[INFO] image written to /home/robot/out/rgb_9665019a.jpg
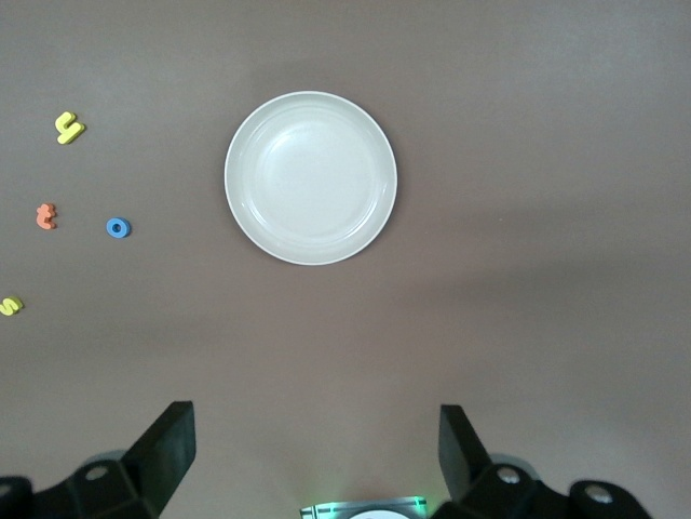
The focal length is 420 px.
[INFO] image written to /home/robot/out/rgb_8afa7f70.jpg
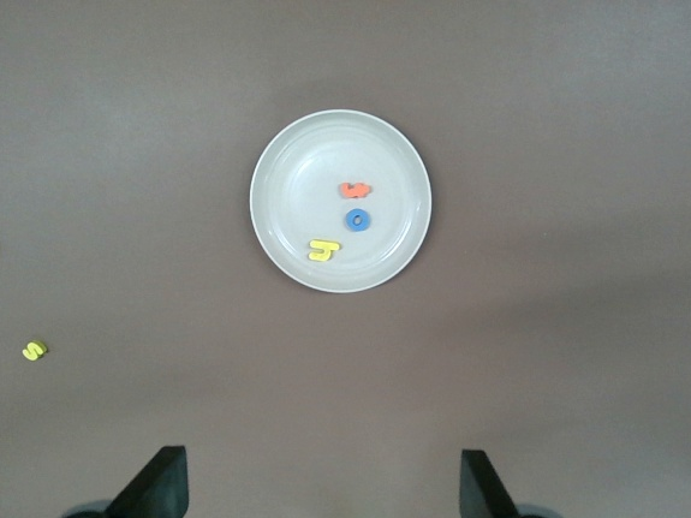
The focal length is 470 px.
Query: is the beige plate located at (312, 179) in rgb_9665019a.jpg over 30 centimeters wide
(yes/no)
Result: no
